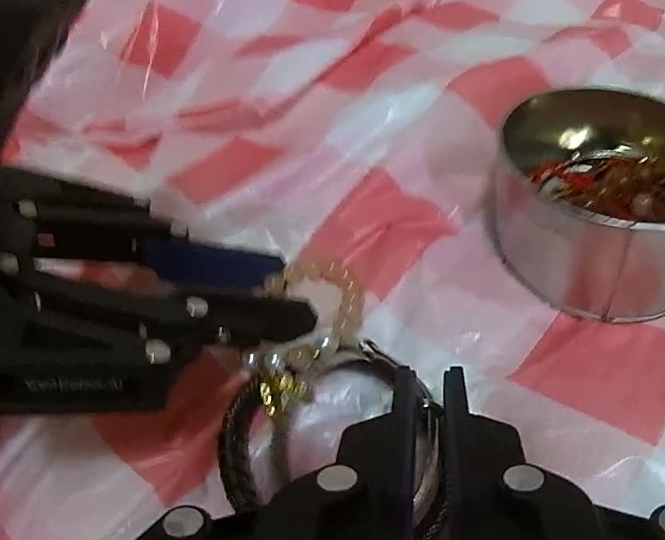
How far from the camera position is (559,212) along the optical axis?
0.14 meters

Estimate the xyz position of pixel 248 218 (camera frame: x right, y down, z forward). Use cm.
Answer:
(-3.7, -2.2, 21.5)

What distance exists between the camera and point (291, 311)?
0.16 meters

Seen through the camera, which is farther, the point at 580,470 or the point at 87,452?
the point at 87,452

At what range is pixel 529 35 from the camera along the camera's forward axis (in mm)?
292

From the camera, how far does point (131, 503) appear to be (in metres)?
0.14

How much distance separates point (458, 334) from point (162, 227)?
0.12 m

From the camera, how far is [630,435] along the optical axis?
12.1 cm

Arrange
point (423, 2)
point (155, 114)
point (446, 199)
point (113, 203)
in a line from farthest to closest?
point (423, 2) > point (155, 114) > point (446, 199) > point (113, 203)

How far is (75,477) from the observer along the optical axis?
6.01 inches

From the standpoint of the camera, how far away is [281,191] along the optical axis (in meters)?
0.22

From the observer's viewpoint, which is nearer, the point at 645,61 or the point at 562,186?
the point at 562,186

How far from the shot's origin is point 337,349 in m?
0.17

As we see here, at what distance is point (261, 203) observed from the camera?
0.709 feet

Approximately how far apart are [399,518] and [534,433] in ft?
0.26

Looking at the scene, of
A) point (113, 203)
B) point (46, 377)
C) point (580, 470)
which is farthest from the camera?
point (113, 203)

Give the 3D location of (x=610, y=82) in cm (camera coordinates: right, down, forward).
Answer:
(15.8, -11.2, 24.1)

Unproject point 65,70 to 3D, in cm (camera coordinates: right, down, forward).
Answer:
(-22.5, -15.5, 33.6)

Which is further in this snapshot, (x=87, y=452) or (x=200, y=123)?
(x=200, y=123)

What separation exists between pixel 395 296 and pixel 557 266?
0.06m

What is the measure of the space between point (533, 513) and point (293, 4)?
0.42m

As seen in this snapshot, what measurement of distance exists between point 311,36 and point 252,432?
27.0 cm

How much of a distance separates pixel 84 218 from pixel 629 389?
0.20 metres
